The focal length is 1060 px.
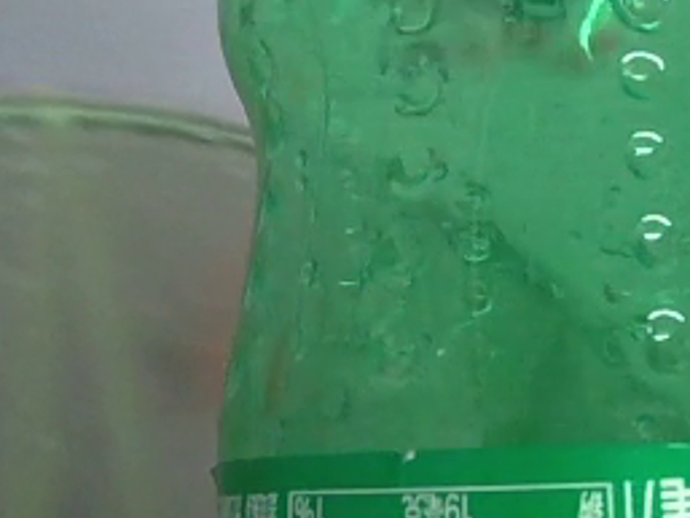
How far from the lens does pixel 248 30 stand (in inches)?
3.62

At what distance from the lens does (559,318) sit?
0.242ft

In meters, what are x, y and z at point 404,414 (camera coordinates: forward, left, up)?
(0.074, -0.004, -0.011)

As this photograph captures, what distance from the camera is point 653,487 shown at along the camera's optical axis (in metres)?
0.07

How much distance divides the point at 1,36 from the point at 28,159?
0.317 feet

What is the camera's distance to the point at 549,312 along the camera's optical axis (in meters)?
0.07

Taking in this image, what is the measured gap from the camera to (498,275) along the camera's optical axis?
0.08 m

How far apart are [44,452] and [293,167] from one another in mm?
286

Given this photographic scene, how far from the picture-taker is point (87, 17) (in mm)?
371

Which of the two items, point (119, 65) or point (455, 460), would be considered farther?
point (119, 65)

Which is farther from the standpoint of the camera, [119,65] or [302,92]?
[119,65]

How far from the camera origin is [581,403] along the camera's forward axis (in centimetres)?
7.1

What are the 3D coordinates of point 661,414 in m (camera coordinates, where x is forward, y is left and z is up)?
(0.071, -0.022, -0.011)

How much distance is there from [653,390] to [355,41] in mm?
36

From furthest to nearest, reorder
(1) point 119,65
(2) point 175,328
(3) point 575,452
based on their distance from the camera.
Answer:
(1) point 119,65 > (2) point 175,328 > (3) point 575,452

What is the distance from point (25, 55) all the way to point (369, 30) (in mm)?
315

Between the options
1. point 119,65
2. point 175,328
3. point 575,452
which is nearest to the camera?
point 575,452

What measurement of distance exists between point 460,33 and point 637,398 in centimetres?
3.1

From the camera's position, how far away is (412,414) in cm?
7.4

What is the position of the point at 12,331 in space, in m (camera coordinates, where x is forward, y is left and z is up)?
(0.319, 0.091, -0.020)

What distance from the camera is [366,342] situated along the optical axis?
0.256 ft

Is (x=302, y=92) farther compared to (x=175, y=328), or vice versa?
(x=175, y=328)
